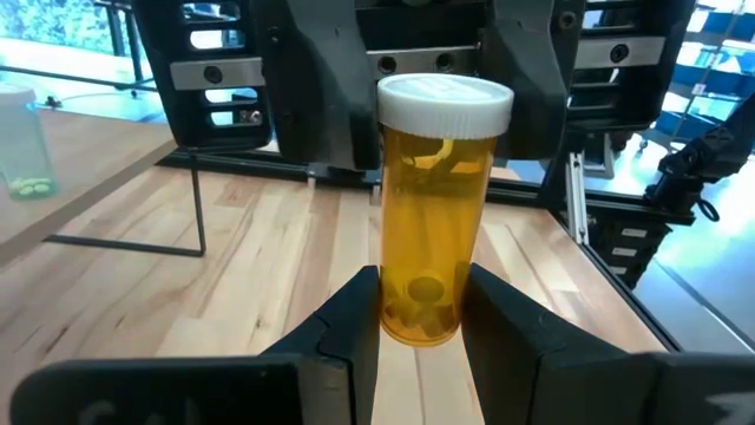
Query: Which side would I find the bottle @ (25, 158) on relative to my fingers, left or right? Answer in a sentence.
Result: From the hand's current position, the bottle @ (25, 158) is to the left.
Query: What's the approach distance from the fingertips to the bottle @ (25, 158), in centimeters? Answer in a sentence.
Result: The forward offset of the bottle @ (25, 158) from the gripper's fingertips along the tool axis is 11.8 centimeters.
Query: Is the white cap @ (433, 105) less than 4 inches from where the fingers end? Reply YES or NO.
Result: YES.
